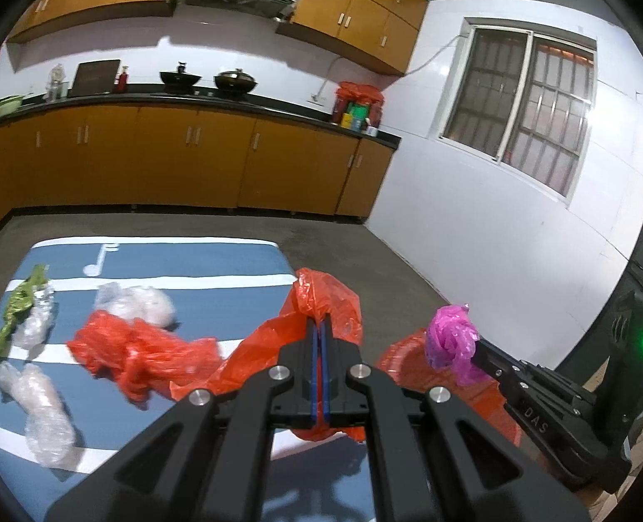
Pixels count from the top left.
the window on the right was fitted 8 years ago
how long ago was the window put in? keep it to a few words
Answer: 8 years ago
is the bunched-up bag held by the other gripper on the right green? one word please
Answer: purple
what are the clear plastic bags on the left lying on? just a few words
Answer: a blue and white striped surface
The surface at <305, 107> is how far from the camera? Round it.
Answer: The surface at <305, 107> sits about 2.0 meters away.
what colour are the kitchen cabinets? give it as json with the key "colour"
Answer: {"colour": "brown"}
